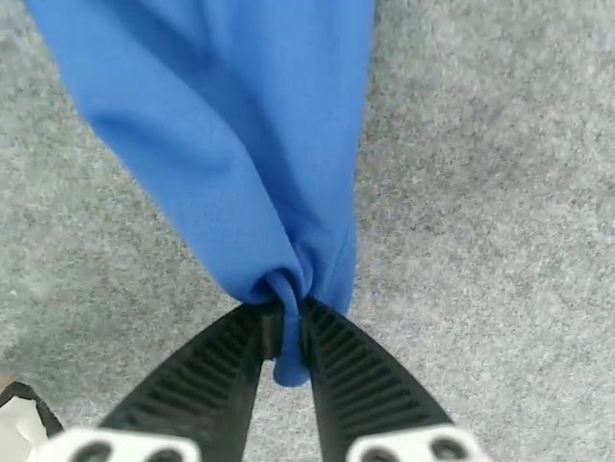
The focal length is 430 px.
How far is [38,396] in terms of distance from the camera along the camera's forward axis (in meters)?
0.21

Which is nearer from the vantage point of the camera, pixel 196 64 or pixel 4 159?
pixel 196 64

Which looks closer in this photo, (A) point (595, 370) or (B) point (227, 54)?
(B) point (227, 54)

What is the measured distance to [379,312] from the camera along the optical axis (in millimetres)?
232

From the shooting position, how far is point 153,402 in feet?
0.28

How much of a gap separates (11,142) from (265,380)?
0.524ft

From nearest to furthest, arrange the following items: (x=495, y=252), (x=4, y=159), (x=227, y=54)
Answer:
(x=227, y=54)
(x=4, y=159)
(x=495, y=252)

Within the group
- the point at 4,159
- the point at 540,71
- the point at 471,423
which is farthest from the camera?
the point at 471,423

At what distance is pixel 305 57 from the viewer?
0.15 meters

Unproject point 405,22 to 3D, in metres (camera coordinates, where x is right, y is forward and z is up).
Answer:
(0.038, 0.190, 0.091)

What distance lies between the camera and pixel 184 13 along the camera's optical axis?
0.15 meters

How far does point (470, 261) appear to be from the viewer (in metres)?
0.23

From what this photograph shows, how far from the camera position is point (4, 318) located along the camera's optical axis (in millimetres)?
193

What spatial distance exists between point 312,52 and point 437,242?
120mm

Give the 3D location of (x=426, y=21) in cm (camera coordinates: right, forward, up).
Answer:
(4.8, 19.2, 9.2)

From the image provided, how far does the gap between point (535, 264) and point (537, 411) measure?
0.343 feet

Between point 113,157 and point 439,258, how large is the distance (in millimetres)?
164

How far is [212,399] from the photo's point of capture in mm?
88

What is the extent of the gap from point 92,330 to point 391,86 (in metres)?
0.18

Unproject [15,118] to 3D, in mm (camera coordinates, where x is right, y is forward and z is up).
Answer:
(-119, 171, 44)

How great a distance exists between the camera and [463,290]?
0.24 metres

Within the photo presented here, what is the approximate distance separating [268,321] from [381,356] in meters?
0.03

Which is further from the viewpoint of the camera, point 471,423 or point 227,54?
point 471,423
